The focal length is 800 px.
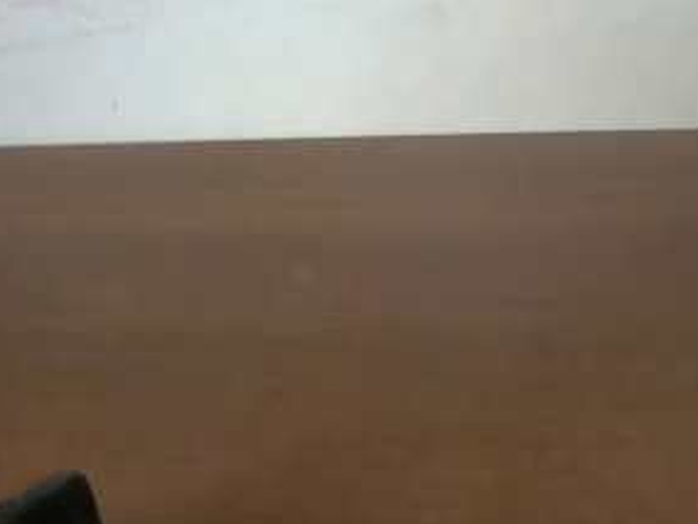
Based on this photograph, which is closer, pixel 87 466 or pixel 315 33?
pixel 87 466

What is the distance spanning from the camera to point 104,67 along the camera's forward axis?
2.171 feet

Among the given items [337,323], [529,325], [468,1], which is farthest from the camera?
[468,1]

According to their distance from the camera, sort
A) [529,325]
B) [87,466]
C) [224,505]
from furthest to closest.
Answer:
[529,325] → [87,466] → [224,505]

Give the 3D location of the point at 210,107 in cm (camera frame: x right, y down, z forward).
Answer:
(-10.7, -12.3, 66.0)

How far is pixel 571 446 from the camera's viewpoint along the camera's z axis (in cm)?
32.7

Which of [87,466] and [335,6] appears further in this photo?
[335,6]

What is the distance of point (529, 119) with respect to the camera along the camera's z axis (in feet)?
1.980

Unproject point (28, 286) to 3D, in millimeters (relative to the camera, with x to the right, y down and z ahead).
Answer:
(-185, 14, 511)

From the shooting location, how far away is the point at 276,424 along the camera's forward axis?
37.1 centimetres

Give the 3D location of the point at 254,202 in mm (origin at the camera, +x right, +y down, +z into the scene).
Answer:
(-62, -41, 569)

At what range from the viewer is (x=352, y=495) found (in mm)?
327

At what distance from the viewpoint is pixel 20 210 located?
607 mm

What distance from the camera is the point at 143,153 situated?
67.0 cm

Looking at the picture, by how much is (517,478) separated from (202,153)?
0.419 m

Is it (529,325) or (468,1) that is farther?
(468,1)

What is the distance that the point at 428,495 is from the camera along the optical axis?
1.049 ft

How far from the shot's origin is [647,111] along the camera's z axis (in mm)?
579

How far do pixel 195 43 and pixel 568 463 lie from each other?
0.450 m

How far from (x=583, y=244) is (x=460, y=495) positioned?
20.2 centimetres

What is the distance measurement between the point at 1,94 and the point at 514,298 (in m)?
0.479

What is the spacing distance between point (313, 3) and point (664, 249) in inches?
12.47

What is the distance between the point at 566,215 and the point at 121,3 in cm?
37.2
